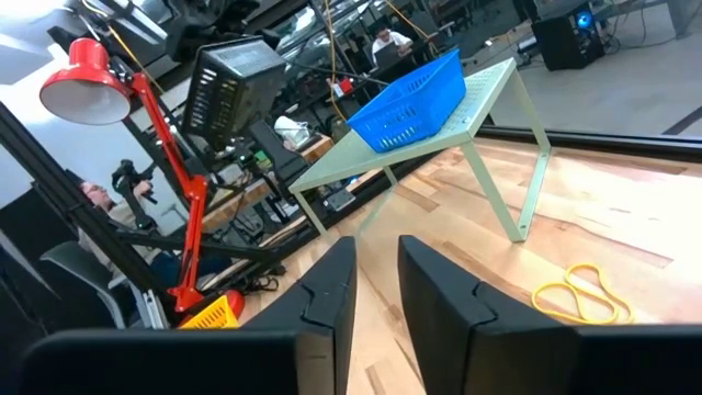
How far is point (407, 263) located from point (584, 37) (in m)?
3.827

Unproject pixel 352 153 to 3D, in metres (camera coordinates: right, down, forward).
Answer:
(0.001, -0.068, 0.553)

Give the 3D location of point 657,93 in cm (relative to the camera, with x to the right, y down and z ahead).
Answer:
(192.0, -64.8, 222.2)

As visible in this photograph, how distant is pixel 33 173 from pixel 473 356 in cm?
80.0

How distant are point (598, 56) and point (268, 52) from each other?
11.821ft

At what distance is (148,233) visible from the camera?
702 mm

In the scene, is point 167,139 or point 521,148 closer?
point 521,148

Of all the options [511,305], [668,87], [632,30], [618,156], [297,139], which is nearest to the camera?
[511,305]

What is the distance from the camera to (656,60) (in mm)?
2589

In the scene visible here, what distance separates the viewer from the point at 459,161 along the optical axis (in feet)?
2.280

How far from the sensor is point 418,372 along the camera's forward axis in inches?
13.53

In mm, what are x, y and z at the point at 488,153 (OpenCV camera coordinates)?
(251, -81, 656)

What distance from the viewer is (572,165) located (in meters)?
0.486

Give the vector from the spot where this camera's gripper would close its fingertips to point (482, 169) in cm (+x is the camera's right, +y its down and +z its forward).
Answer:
(13.0, -4.8, 27.5)

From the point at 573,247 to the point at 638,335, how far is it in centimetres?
39.0

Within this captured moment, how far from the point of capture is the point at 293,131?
1.922 meters

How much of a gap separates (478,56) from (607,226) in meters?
4.242

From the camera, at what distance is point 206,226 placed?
170.0cm

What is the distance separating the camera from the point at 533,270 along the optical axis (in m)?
0.372

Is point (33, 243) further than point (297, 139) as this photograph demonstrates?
Yes

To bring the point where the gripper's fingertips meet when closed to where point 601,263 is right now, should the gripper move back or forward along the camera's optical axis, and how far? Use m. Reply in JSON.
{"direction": "forward", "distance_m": 0.224}

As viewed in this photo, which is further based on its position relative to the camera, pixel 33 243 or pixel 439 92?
pixel 33 243

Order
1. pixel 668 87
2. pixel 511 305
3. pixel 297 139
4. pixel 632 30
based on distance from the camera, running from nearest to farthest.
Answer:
pixel 511 305
pixel 297 139
pixel 668 87
pixel 632 30

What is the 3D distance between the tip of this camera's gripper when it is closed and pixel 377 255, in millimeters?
467

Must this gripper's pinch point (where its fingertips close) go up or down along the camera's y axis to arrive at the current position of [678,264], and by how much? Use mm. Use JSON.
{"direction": "down", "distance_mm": 38}

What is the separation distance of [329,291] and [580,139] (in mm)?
551

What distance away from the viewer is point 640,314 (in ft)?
0.912
